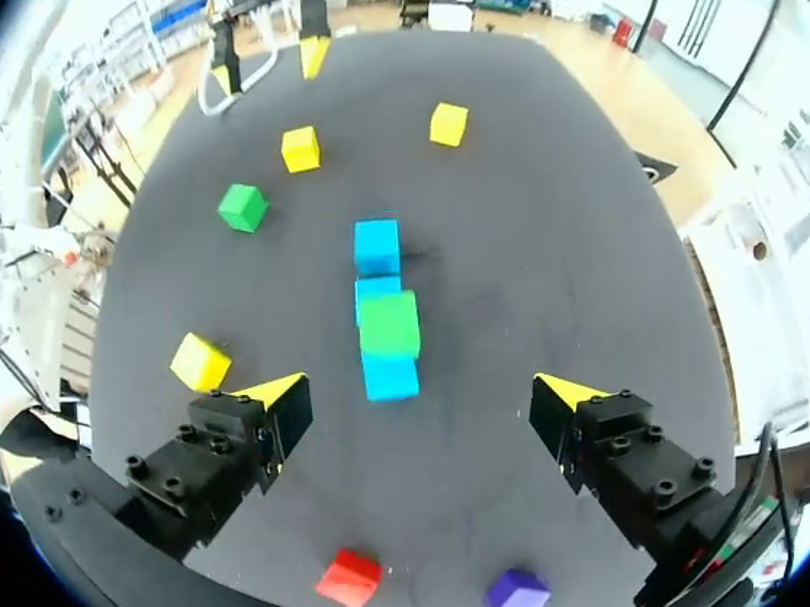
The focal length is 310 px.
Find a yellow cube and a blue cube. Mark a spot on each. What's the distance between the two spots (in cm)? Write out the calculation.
Yellow cube: pixel (198, 362), depth ≈ 15.9 cm
Blue cube: pixel (379, 234), depth ≈ 21.2 cm
Gap in the image plane ≈ 15.3 cm
Depth gap = 21.2 - 15.9 = 5.3 cm
Distance = sqrt(gap in the image plane^2 + depth gap^2) = sqrt(15.3^2 + 5.3^2) = 16.2 cm
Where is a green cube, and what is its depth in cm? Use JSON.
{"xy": [243, 208], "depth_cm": 21.9}
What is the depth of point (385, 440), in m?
0.177
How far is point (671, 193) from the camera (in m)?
1.384
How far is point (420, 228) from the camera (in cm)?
25.0
